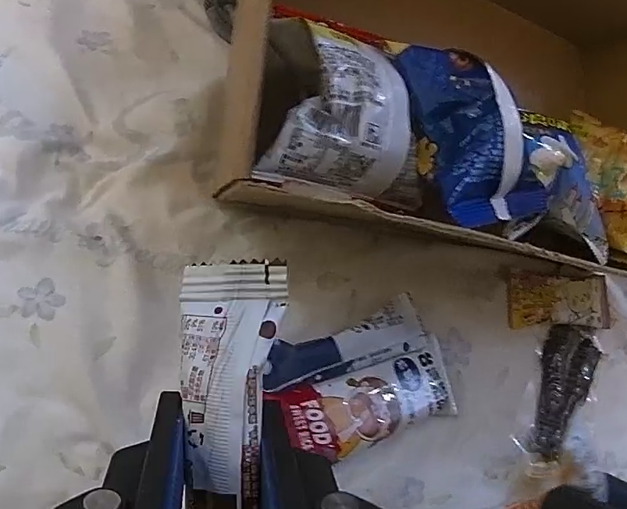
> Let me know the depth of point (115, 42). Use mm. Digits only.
262
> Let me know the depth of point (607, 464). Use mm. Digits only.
251
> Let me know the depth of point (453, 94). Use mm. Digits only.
209
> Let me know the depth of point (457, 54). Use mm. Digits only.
211
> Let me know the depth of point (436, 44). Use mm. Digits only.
275
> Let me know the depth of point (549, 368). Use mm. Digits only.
265
